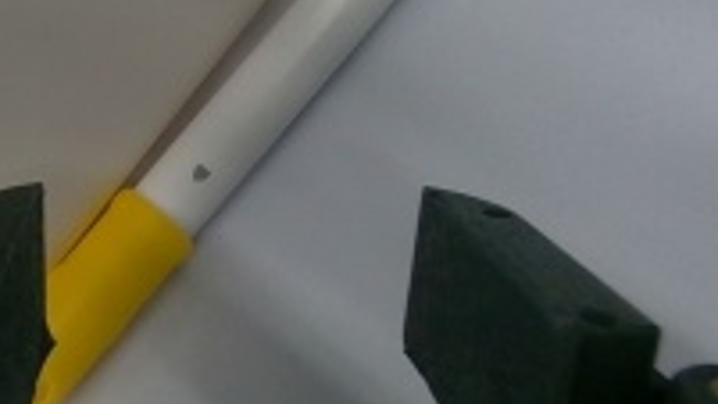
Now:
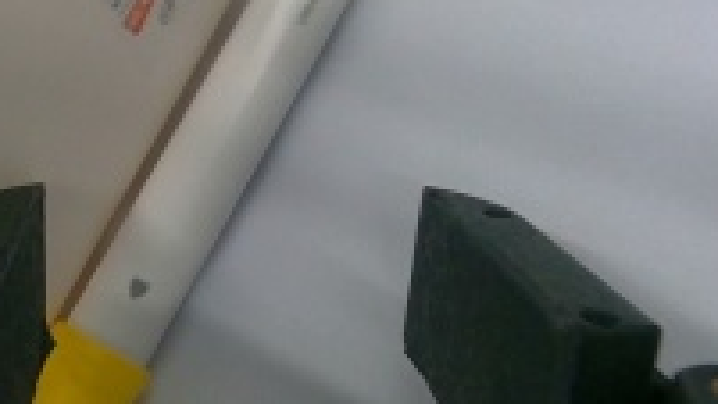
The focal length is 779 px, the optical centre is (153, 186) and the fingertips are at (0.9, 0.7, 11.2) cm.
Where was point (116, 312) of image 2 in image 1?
[178, 187]
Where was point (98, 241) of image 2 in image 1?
[172, 119]
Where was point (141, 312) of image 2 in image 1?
[197, 193]
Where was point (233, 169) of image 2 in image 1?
[296, 87]
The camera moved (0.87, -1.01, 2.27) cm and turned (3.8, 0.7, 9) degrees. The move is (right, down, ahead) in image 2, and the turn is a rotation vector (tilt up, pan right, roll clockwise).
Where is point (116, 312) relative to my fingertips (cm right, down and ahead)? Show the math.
Match in image 1: (178, 187)
Lens distortion: small
Corrected for the turn = (178, 187) rotated by (-3.8, -0.7, -9) degrees = (172, 235)
Shift in y = 235 - 312 = -77 px
Pixels from centre = 235 - 186 = 49 px
Depth = (focal length * move down - pixels from centre * move ahead) / shift = (779 * (-1.01) - 49 * 2.27) / (-77) = (-786.79 - 111.23) / (-77) = -898.02 / (-77) = 11.7 cm
Right of the camera = (x - centre x) * depth / focal length = (116 - 153) * 11.7 / 779 = -0.6 cm
Down from the camera = (y - centre y) * depth / focal length = (312 - 186) * 11.7 / 779 = 1.9 cm
Offset = (right, down, depth) - fingertips = (-0.6, 1.9, 11.7) - (0.9, 0.7, 11.2) = (-1.5, 1.2, 0.5) cm
Between the fingers? maybe
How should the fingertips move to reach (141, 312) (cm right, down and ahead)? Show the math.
Match in image 1: (197, 193)
Lens distortion: small
Corrected for the turn = (197, 193) rotated by (-3.8, -0.7, -9) degrees = (192, 238)
Shift in y = 238 - 312 = -74 px
Pixels from centre = 238 - 186 = 52 px
Depth = (focal length * move down - pixels from centre * move ahead) / shift = (779 * (-1.01) - 52 * 2.27) / (-74) = (-786.79 - 118.04) / (-74) = -904.83 / (-74) = 12.2 cm
Right of the camera = (x - centre x) * depth / focal length = (141 - 153) * 12.2 / 779 = -0.2 cm
Down from the camera = (y - centre y) * depth / focal length = (312 - 186) * 12.2 / 779 = 2.0 cm
Offset = (right, down, depth) - fingertips = (-0.2, 2.0, 12.2) - (0.9, 0.7, 11.2) = (-1.1, 1.3, 1.0) cm
Between the fingers? maybe
